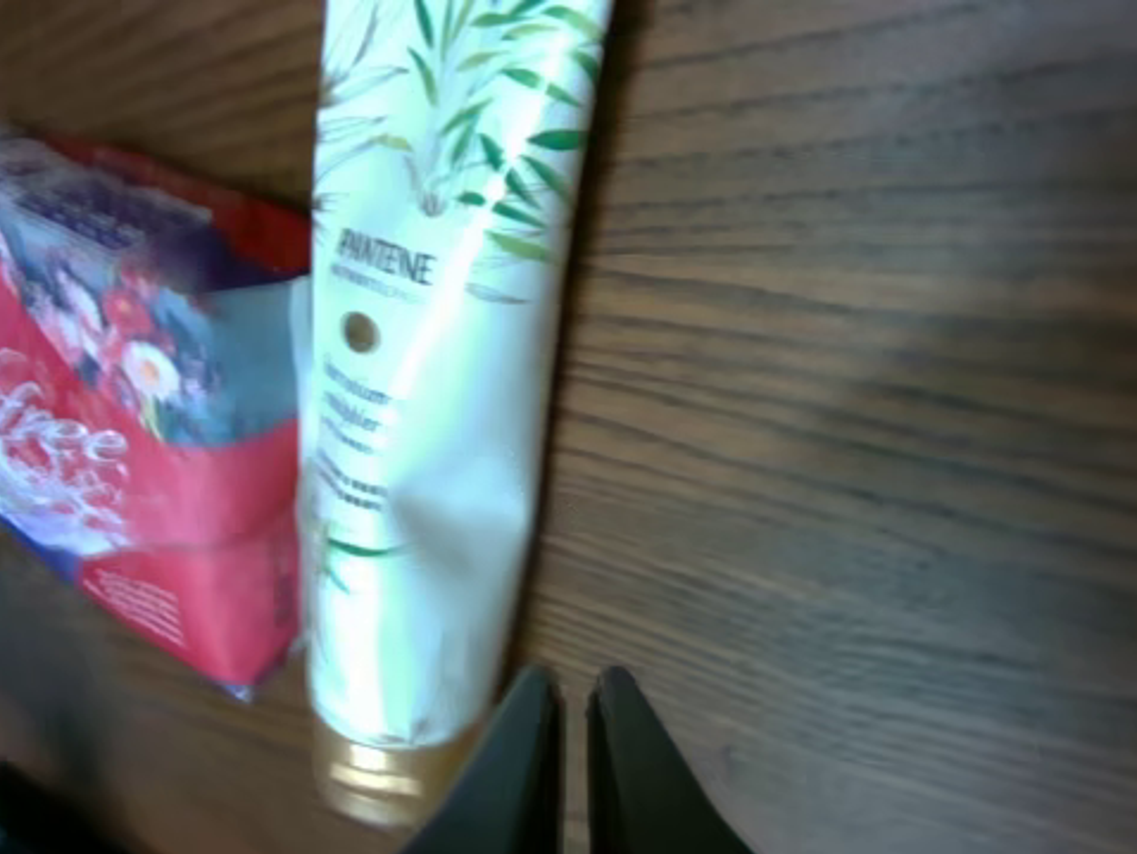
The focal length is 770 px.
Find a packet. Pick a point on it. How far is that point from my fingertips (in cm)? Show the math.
Where the fingertips would meet: pixel (569, 708), depth ≈ 9.5 cm
Packet: pixel (105, 272), depth ≈ 16.2 cm
Ahead = object depth − fingertip depth = 16.2 − 9.5 = 6.7 cm
Right of the fingertips ≈ -9.8 cm
Down from the fingertips ≈ -6.7 cm
Total distance = √(ahead² + right² + down²) = √(6.7² + (-9.8)² + (-6.7)²) = 13.6 cm
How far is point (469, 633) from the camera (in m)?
0.183
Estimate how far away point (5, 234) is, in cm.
17.6
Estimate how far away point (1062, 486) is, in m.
0.132
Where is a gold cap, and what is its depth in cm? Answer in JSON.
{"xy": [384, 786], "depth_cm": 19.2}
